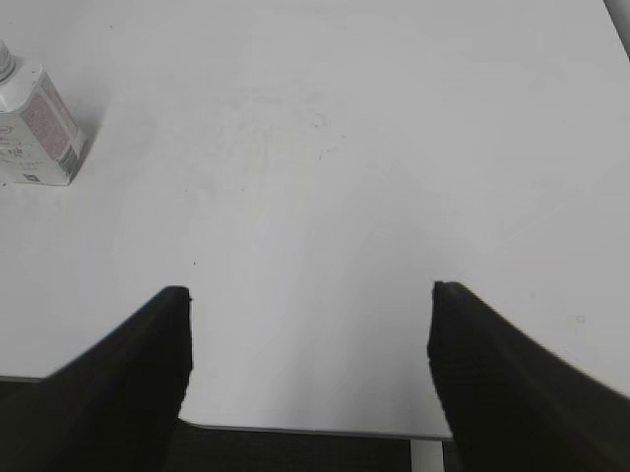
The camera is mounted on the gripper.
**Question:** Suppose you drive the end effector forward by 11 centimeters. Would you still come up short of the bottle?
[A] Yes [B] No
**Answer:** A

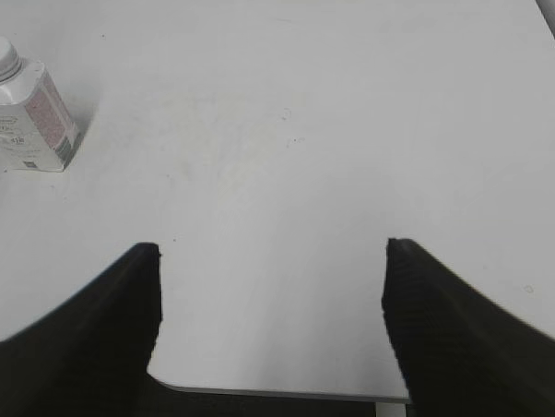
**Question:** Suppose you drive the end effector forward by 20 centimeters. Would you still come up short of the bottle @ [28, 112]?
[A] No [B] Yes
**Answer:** B

